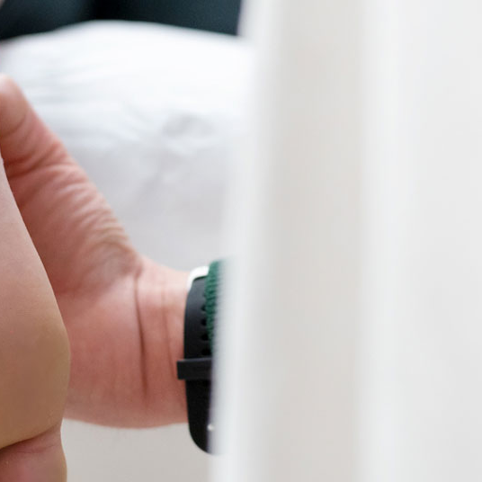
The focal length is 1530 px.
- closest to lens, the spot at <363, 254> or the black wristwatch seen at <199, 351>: spot at <363, 254>
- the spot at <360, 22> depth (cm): 36.6
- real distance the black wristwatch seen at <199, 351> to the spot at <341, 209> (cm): 21.0
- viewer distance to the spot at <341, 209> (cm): 35.9
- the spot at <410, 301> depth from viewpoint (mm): 349
